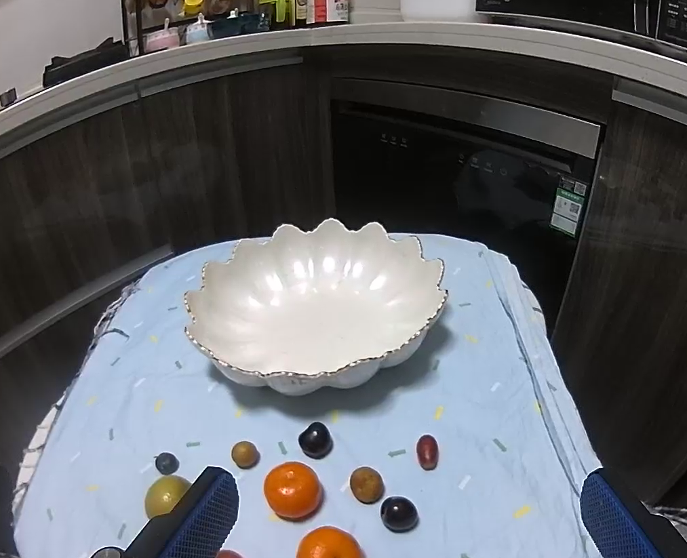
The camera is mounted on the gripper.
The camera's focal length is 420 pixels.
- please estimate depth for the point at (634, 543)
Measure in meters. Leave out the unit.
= 0.06
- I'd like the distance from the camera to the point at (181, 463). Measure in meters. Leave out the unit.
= 0.34
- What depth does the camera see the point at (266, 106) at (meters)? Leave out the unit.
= 0.83
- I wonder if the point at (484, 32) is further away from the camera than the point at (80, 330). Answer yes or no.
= No
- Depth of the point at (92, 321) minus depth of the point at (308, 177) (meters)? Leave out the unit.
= -0.22
